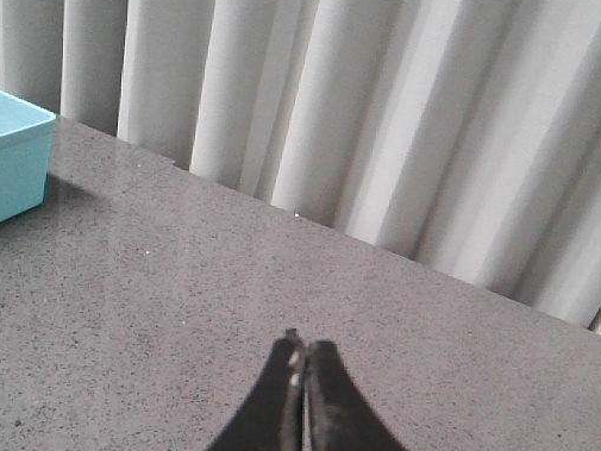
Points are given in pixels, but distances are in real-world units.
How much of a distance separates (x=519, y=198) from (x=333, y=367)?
595 mm

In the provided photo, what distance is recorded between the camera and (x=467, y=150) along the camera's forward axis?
0.671 m

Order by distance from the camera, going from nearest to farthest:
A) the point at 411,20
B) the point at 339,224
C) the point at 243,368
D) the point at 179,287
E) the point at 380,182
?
the point at 243,368, the point at 179,287, the point at 411,20, the point at 380,182, the point at 339,224

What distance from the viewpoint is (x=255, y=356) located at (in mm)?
514

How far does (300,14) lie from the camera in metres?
0.673

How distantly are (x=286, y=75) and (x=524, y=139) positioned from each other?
0.287 metres

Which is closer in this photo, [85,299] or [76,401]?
[76,401]

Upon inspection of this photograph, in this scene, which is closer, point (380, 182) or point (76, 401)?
point (76, 401)

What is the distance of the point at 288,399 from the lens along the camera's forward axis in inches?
3.48

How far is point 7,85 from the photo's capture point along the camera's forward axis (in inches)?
33.00

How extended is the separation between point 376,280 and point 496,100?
0.782 feet

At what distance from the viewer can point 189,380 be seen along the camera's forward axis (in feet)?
1.557

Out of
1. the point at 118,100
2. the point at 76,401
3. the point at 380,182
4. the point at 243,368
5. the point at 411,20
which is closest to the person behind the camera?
the point at 76,401

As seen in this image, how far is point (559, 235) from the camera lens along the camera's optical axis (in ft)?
2.207

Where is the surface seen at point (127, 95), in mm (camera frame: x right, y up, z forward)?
(-227, 171, 773)

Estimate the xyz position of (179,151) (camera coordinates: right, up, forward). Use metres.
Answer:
(-0.169, 0.103, 0.813)

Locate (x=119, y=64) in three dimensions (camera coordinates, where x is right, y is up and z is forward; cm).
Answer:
(-24.7, 21.9, 80.0)

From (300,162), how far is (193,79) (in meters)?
0.183

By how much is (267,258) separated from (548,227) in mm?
325

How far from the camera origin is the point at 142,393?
0.453 meters

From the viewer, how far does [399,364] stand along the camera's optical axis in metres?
0.548

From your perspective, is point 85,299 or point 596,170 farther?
point 596,170

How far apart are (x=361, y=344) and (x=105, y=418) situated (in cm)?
24.2
